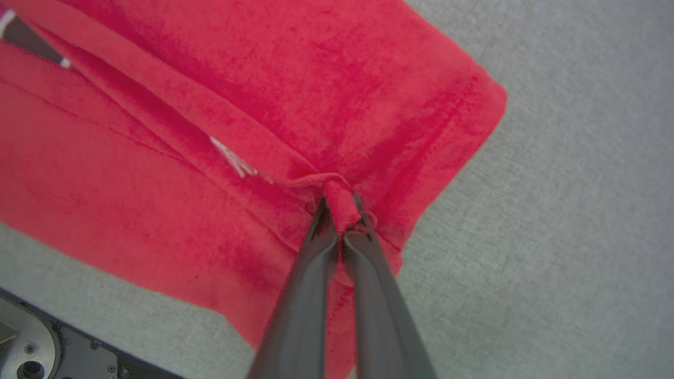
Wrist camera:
Compute the depth of the spot at column 232, row 86 in camera coordinates.
10.4 cm.
I'd like the distance from the camera to the spot at column 81, row 236.
10.3 cm.
Which lies at a shorter distance from the camera: the spot at column 535, row 341 or the spot at column 438, row 100?
The spot at column 438, row 100.
I'd like the distance from the camera to the spot at column 71, row 215.
10.2 cm.
Estimate, in the real 3D scene, the distance from the spot at column 438, row 100 to the spot at column 77, row 321.
18.0 cm.
Work out how far the spot at column 501, row 39 is from the camera's viewpoint.
12.2 cm.
What's the camera depth reading for the spot at column 77, row 321?
10.4 cm.
